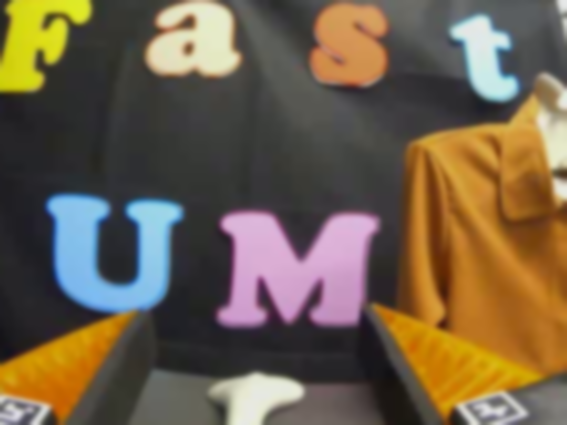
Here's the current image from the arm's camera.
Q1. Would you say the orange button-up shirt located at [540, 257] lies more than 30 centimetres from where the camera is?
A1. yep

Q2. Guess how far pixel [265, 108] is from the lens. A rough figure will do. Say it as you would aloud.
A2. one hundred centimetres

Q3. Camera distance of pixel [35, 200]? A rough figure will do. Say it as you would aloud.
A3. ninety-three centimetres

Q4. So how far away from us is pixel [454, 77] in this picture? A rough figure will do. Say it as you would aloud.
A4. one hundred four centimetres

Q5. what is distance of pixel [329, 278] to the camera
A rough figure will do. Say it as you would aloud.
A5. ninety-nine centimetres

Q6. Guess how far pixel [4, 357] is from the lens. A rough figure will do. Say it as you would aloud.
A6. ninety-one centimetres

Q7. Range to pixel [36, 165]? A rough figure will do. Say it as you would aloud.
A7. ninety-three centimetres

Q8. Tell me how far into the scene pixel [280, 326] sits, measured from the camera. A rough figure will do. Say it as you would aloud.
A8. ninety-seven centimetres

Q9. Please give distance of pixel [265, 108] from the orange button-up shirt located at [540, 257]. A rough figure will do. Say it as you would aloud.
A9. seventy-six centimetres

